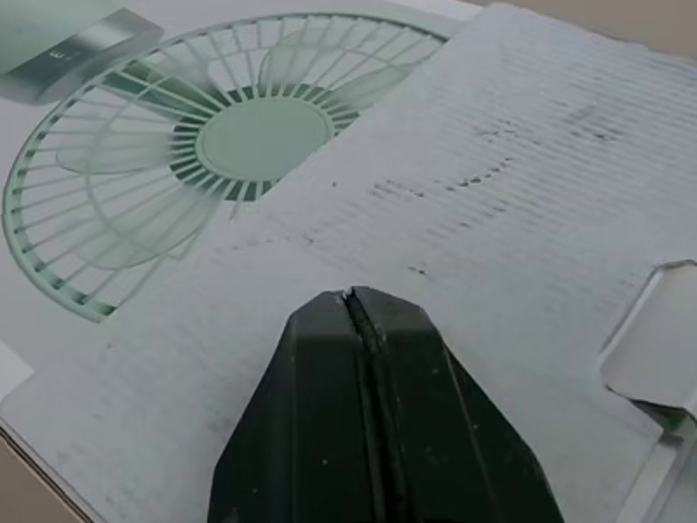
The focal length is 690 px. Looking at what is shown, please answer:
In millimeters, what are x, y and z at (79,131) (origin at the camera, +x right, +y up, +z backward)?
(-60, 29, -152)

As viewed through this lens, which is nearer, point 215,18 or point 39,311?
point 39,311

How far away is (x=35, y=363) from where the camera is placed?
105 millimetres

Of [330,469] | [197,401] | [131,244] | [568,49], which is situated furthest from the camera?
[568,49]

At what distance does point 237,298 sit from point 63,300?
31 mm

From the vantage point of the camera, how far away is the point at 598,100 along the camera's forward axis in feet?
0.475

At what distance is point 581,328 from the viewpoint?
0.341 ft

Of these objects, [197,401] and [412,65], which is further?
[412,65]

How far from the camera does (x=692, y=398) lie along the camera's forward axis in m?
0.091

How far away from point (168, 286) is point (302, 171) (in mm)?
36

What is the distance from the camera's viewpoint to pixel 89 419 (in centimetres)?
9.6

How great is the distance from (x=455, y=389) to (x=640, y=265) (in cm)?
5.1

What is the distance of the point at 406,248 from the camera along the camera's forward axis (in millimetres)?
119

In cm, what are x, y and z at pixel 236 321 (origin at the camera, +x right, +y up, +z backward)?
(-1.8, -1.0, -10.9)

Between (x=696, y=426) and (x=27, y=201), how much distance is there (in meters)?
0.124

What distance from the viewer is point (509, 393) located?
9.6 centimetres

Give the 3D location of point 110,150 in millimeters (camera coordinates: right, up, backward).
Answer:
(-51, 24, -146)

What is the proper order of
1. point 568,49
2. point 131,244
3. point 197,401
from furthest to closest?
1. point 568,49
2. point 131,244
3. point 197,401

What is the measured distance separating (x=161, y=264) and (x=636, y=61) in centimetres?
11.0

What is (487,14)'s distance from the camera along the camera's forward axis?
0.171m

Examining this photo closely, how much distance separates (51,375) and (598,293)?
8.5 centimetres

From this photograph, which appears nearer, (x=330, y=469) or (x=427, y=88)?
(x=330, y=469)

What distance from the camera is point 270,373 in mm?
82
